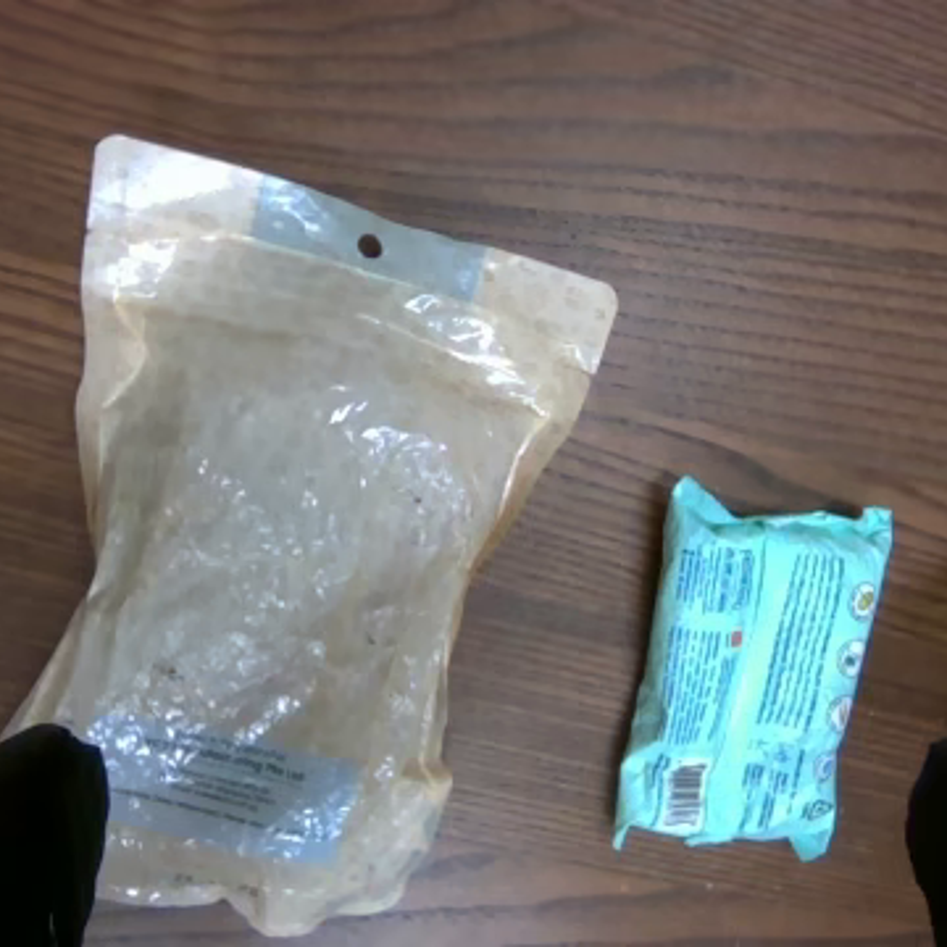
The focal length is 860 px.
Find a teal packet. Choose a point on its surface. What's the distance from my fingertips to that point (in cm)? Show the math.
Where the fingertips would meet: pixel (487, 777), depth: about 9.5 cm
Teal packet: pixel (772, 577), depth: about 27.5 cm
Ahead = object depth - fingertip depth = 27.5 - 9.5 = 18.0 cm
Right of the fingertips: about 9.0 cm
Down from the fingertips: about -0.1 cm
Distance = sqrt(ahead^2 + right^2 + down^2) = sqrt(18.0^2 + 9.0^2 + (-0.1)^2) = 20.1 cm
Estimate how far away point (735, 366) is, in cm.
29.7
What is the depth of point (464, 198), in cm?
28.1
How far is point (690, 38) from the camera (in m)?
0.286
